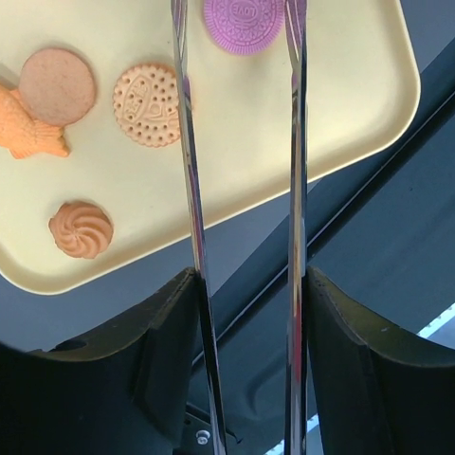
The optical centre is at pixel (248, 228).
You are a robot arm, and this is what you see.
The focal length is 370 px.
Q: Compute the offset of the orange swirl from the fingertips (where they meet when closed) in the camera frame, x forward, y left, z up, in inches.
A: [3.9, 4.5, 0.8]
